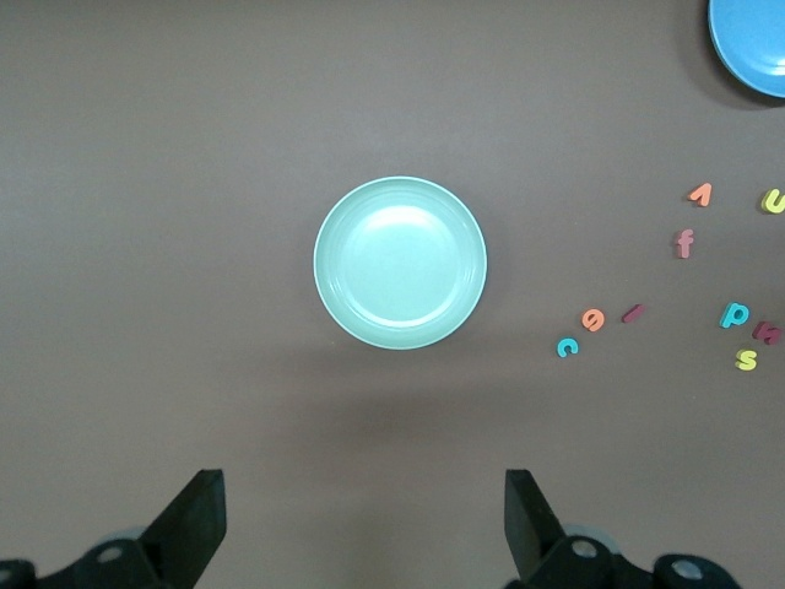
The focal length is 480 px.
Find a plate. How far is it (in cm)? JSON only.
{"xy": [399, 252], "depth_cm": 55.7}
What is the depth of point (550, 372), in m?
0.578
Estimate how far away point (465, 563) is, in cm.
61.6
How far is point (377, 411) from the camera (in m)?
0.590
